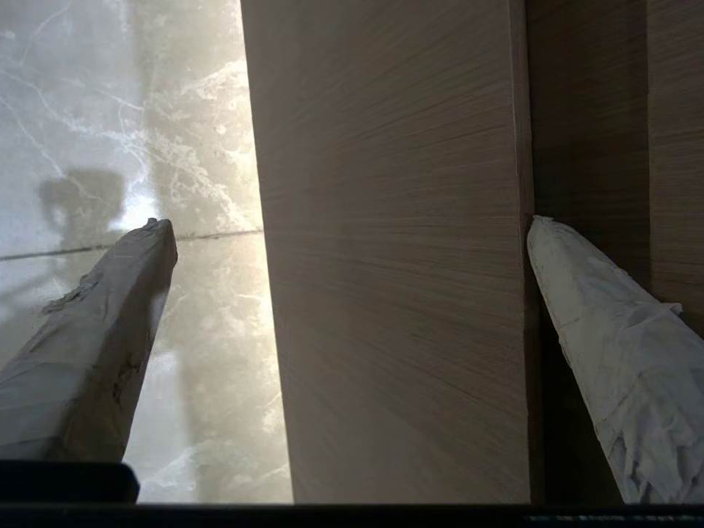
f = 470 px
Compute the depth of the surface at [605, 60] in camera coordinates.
11.4 centimeters
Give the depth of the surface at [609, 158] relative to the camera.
11.6 centimeters
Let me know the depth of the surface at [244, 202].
55.2 centimeters
